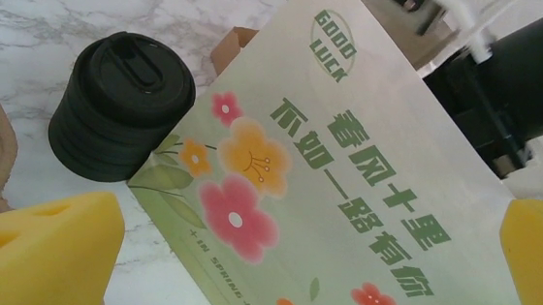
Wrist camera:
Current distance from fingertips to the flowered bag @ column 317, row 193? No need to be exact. Around 13 centimetres to the flowered bag @ column 317, row 193.
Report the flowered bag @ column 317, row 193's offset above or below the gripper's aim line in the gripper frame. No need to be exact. Move the gripper 9 centimetres down.
